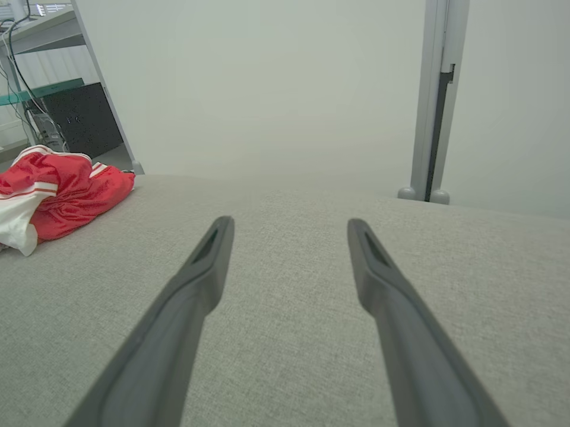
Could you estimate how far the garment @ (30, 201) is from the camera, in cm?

37.7 centimeters

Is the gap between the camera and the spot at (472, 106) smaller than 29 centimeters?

no

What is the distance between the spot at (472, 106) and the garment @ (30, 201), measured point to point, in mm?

726 millimeters

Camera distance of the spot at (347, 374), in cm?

19.3 centimeters

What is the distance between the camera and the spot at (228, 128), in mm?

832 millimeters

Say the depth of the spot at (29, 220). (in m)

0.384 meters

